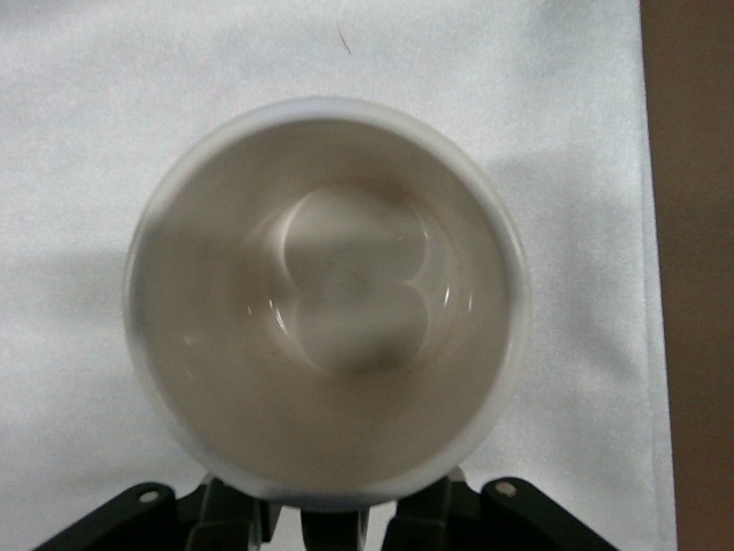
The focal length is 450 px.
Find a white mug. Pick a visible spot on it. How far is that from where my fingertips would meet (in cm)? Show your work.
Where the fingertips would meet: pixel (340, 439), depth ≈ 16.4 cm
White mug: pixel (327, 292), depth ≈ 17.3 cm
Ahead = object depth − fingertip depth = 17.3 − 16.4 = 0.9 cm
Right of the fingertips ≈ -0.6 cm
Down from the fingertips ≈ -5.4 cm
Straight-line distance = √(ahead² + right² + down²) = √(0.9² + (-0.6)² + (-5.4)²) = 5.5 cm
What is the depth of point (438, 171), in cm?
15.3
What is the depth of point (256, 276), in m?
0.164
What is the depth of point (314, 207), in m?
0.168
